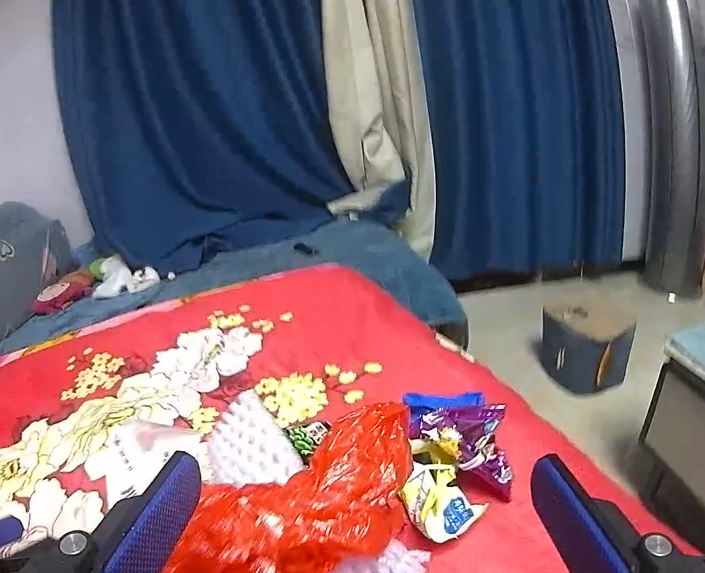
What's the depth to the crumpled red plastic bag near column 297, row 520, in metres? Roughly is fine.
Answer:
0.14 m
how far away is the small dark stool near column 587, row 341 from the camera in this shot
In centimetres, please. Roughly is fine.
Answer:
107 cm
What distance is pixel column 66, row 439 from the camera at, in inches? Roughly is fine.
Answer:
13 in
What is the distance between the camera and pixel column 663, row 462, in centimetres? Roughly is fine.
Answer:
64 cm
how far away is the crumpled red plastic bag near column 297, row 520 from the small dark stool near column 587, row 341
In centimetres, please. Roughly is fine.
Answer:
119 cm
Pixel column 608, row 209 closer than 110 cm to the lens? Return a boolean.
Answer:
false
